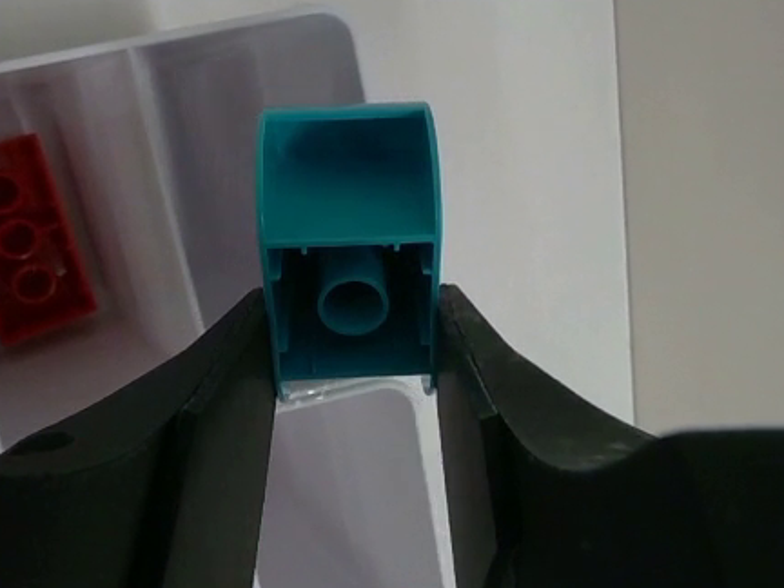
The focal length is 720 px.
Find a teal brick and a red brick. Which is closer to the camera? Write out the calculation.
Teal brick: at (343, 247), depth ≈ 13.0 cm
Red brick: at (13, 233), depth ≈ 23.2 cm
Depths: 13.0 < 23.2
Answer: teal brick
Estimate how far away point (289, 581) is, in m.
0.25
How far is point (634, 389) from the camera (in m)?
0.46
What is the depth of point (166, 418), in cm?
8.3
